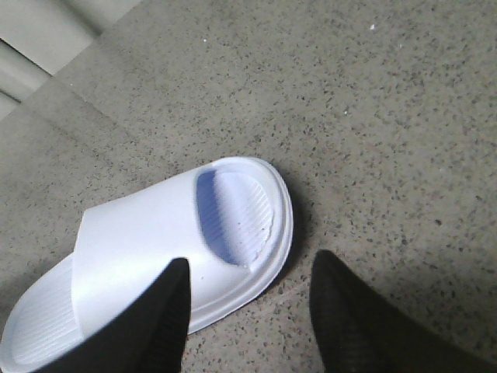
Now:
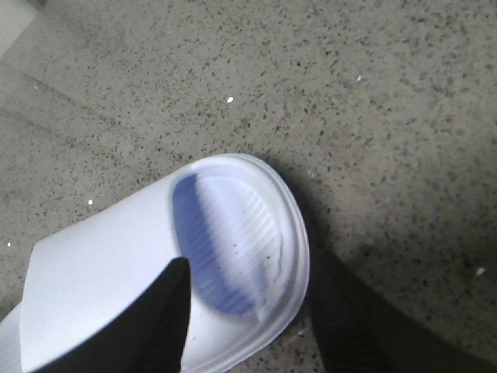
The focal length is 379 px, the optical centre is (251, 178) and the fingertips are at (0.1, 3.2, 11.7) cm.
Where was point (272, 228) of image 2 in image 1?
[268, 208]
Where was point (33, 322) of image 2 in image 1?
[83, 264]
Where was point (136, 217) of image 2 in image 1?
[168, 194]
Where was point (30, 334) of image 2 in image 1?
[80, 275]
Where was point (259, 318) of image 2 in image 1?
[251, 270]
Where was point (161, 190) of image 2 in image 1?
[188, 178]
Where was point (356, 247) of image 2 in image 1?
[329, 230]
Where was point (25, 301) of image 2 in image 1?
[77, 249]
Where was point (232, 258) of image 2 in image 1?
[236, 231]
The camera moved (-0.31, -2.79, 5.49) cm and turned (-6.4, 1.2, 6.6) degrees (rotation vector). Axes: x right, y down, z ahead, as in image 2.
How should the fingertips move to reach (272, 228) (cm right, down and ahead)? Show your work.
Same point in image 1: (268, 208)
Lens distortion: small
Without the rotation = (268, 208) rotated by (6.4, -1.2, -6.6) degrees = (261, 164)
Parallax in y = 164 − 228 = -64 px
Pixels from centre = 164 − 178 = -14 px
Depth = (focal length × move down − pixels from centre × move ahead) / parallax = (379 × (-2.79) − (-14) × 5.49) / (-64) = (-1057.41 − (-76.86)) / (-64) = -980.55 / (-64) = 15.3 cm
Right of the camera = (x − centre x) × depth / focal length = (272 − 251) × 15.3 / 379 = 0.8 cm
Down from the camera = (y − centre y) × depth / focal length = (228 − 178) × 15.3 / 379 = 2.0 cm
From the fingertips = (right, down, depth) − fingertips = (0.8, 2.0, 15.3) − (0.1, 3.2, 11.7) = (0.7, -1.2, 3.6) cm
Would closing now pinch that exact spot? no
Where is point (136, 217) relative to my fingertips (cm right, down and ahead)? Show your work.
Same point in image 1: (168, 194)
Lens distortion: small
Without the rotation = (168, 194) rotated by (6.4, -1.2, -6.6) degrees = (160, 162)
Parallax in y = 162 − 217 = -55 px
Pixels from centre = 162 − 178 = -16 px
Depth = (focal length × move down − pixels from centre × move ahead) / parallax = (379 × (-2.79) − (-16) × 5.49) / (-55) = (-1057.41 − (-87.84)) / (-55) = -969.57 / (-55) = 17.6 cm
Right of the camera = (x − centre x) × depth / focal length = (136 − 251) × 17.6 / 379 = -5.3 cm
Down from the camera = (y − centre y) × depth / focal length = (217 − 178) × 17.6 / 379 = 1.8 cm
From the fingertips = (right, down, depth) − fingertips = (-5.3, 1.8, 17.6) − (0.1, 3.2, 11.7) = (-5.4, -1.4, 5.9) cm
Would closing now pinch that exact spot? no
